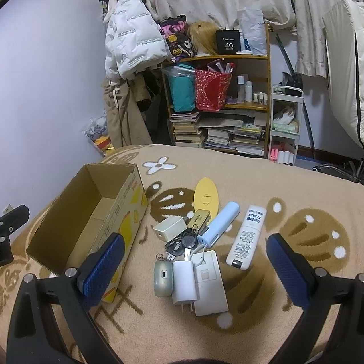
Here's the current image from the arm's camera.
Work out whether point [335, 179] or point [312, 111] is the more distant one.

point [312, 111]

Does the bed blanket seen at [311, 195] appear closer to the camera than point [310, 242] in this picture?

no

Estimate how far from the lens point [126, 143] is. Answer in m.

approximately 1.294m

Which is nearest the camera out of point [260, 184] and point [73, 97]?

point [260, 184]

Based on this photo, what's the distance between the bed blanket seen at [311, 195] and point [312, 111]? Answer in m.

approximately 1.046m

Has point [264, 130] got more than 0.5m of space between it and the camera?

yes

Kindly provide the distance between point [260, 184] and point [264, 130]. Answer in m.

approximately 0.831m

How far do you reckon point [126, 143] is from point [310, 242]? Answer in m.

approximately 1.305m

